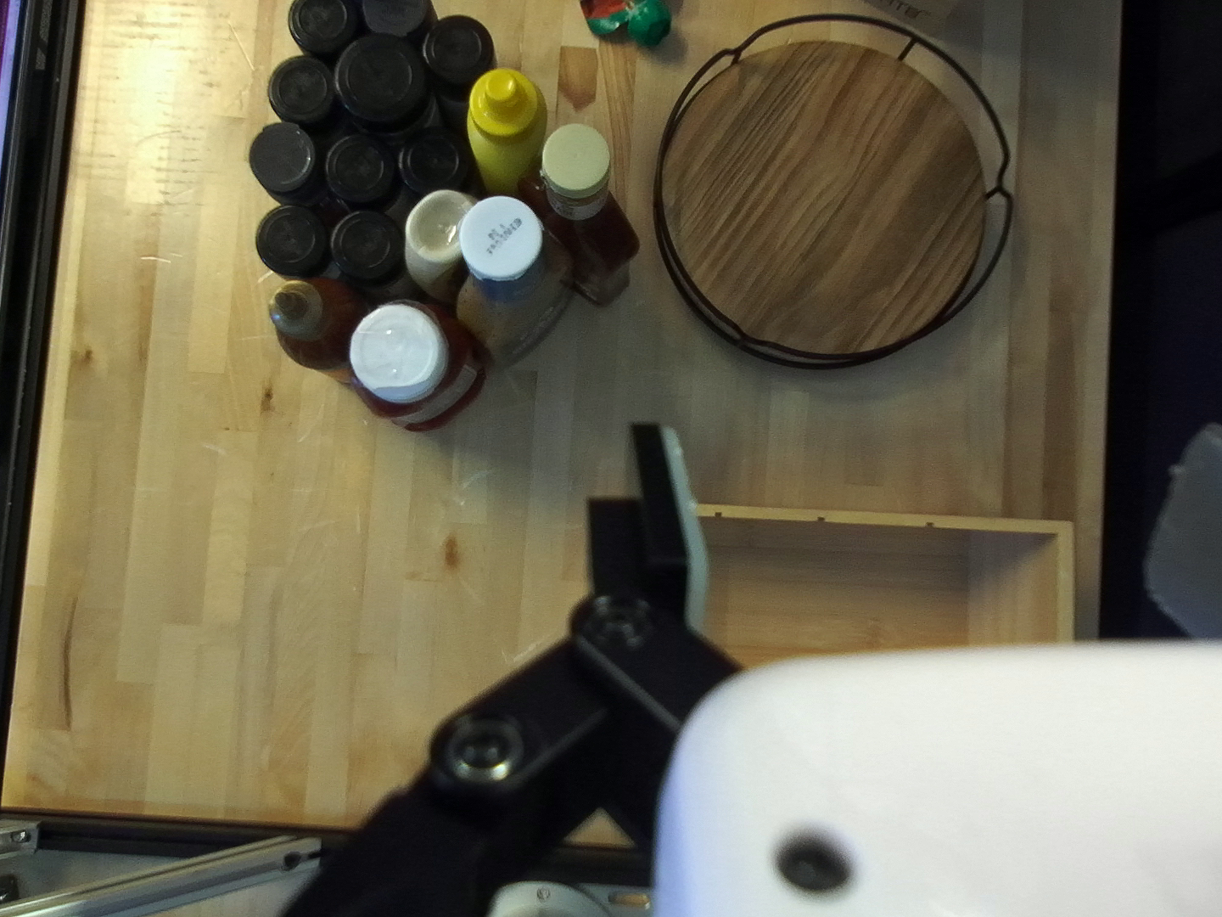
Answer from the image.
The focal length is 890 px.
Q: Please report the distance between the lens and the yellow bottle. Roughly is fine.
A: about 50 cm
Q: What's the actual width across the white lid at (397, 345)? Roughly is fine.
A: about 5 cm
